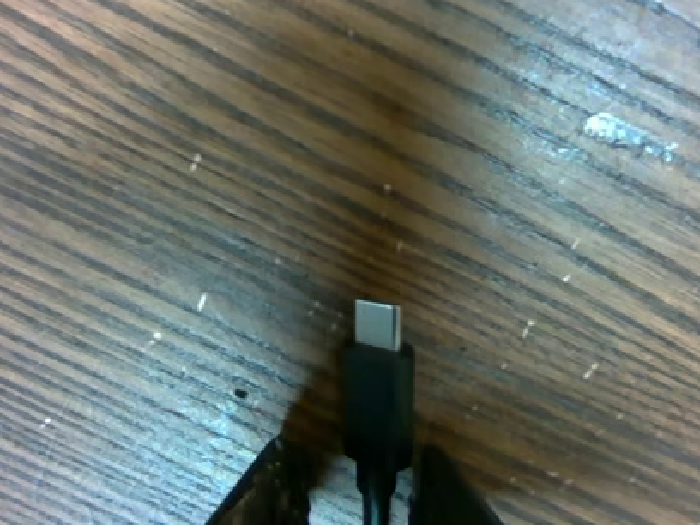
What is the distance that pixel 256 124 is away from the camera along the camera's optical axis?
0.285ft

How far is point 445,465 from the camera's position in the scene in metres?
0.082

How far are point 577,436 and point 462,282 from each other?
0.112 feet

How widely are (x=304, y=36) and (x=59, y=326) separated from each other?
64 millimetres

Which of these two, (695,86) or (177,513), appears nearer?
(695,86)

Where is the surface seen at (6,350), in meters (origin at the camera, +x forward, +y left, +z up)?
(0.099, 0.060, -0.016)

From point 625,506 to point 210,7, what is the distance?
108 millimetres

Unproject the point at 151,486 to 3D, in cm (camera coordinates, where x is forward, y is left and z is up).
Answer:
(10.3, 3.6, -4.1)

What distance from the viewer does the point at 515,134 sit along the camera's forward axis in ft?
0.275

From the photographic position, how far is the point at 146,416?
0.327 feet

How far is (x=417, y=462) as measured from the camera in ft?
0.314

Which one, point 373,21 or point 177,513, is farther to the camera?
point 177,513

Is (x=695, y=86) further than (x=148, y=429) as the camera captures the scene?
No

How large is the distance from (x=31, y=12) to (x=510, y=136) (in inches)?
2.97

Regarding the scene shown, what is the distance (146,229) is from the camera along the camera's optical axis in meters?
0.092

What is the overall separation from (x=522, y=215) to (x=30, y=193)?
0.080m

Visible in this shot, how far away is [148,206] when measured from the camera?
0.299 feet

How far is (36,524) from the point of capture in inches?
4.21

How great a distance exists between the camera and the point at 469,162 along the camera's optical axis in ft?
0.280

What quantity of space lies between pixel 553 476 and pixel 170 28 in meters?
0.097

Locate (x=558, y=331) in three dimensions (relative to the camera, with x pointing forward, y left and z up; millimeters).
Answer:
(90, -34, -11)
